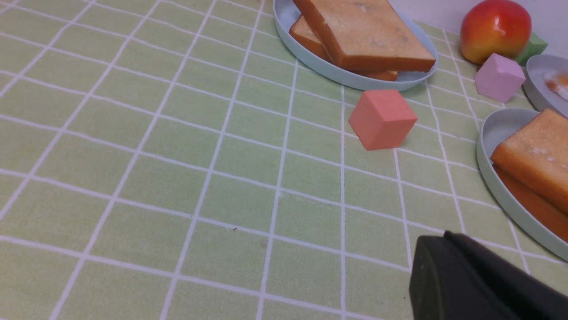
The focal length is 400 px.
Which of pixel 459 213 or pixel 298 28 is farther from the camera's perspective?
pixel 298 28

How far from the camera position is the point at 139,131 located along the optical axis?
0.900ft

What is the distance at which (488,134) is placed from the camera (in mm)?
386

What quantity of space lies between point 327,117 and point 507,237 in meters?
0.169

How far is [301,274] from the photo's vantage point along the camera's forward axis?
235 mm

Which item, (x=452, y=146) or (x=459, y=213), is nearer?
(x=459, y=213)

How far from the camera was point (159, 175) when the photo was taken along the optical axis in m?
0.254

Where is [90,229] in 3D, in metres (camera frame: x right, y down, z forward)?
(-0.106, 0.035, 0.217)

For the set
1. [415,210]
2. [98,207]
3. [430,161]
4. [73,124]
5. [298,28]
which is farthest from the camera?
[298,28]

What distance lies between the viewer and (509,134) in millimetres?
403

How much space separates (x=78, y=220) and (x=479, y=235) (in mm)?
270

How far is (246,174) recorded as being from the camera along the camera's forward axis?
0.275 meters

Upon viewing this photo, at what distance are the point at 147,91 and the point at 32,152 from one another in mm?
92

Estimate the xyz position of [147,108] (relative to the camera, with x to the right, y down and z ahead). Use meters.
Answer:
(-0.101, -0.041, 0.292)

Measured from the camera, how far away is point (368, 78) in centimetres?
37.4

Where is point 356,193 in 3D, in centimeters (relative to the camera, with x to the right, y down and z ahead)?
(5.1, 2.1, 29.3)

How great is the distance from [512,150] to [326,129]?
0.487 feet

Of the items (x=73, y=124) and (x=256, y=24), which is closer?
(x=73, y=124)

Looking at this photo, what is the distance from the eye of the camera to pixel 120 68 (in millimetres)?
313

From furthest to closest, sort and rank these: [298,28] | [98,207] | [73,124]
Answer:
1. [298,28]
2. [73,124]
3. [98,207]

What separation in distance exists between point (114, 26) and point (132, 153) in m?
0.149

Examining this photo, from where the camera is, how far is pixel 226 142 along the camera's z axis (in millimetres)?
291

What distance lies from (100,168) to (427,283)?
210 mm
